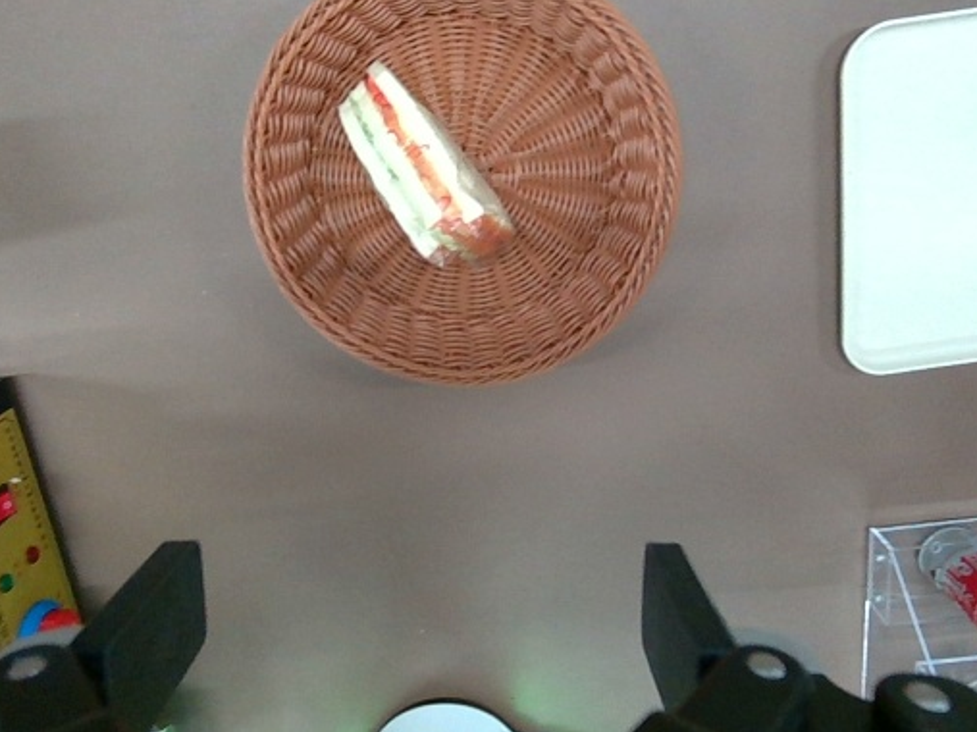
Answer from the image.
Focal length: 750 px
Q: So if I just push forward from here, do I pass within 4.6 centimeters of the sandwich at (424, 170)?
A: No.
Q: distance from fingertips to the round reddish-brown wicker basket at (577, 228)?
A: 41.3 centimeters.
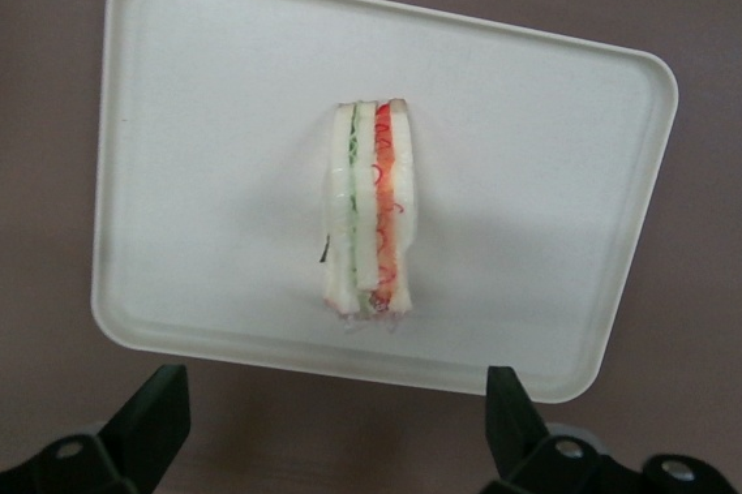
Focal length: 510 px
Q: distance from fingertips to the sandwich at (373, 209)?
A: 15.9 centimeters.
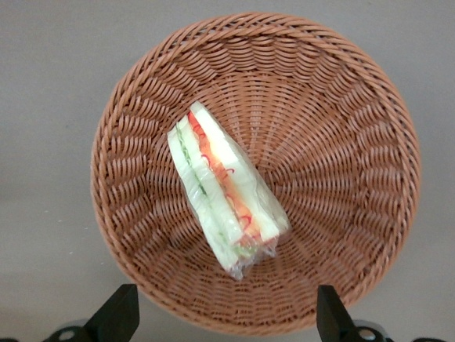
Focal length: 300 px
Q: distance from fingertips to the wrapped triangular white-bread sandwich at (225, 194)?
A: 7.7 centimeters.
